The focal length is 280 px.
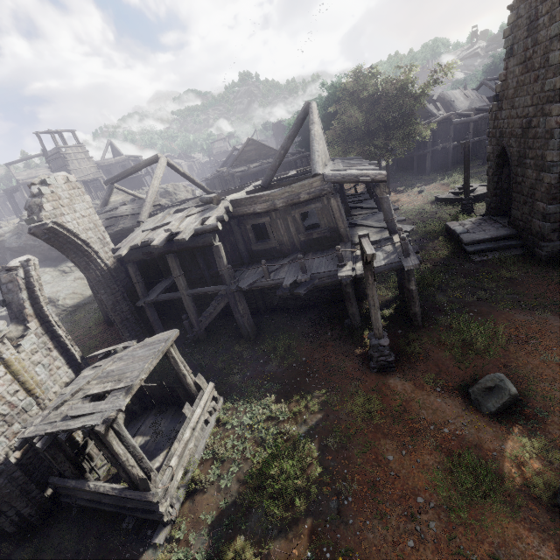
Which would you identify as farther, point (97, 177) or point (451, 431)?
point (97, 177)

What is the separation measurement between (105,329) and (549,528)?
779 inches

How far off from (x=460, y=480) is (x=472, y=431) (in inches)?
68.3

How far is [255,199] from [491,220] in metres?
14.0

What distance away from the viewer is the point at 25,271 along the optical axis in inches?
356

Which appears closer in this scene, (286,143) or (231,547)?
(231,547)

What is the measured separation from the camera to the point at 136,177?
44.2 meters

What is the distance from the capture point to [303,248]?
12922 mm

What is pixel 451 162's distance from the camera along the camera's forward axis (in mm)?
33750

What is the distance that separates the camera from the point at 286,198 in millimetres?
12125

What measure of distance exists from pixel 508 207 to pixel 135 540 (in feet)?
65.6

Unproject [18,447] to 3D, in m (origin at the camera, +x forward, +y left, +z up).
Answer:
(6.65, 6.21, -3.98)

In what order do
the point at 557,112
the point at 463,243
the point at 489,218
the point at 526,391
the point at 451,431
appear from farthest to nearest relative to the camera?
the point at 489,218, the point at 463,243, the point at 557,112, the point at 526,391, the point at 451,431

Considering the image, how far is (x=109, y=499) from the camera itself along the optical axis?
271 inches

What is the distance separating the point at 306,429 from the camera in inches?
323

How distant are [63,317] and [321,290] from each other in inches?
759

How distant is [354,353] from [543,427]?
5221 mm

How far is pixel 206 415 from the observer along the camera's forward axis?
8.97m

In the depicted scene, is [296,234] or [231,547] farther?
[296,234]

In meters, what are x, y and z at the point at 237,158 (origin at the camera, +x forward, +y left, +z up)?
(39.06, 5.92, 16.91)

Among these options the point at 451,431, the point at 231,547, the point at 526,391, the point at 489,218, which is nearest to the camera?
the point at 231,547

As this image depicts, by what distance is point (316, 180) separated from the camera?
11.6 m

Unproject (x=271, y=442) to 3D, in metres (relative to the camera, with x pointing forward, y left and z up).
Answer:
(8.09, 0.24, -4.69)
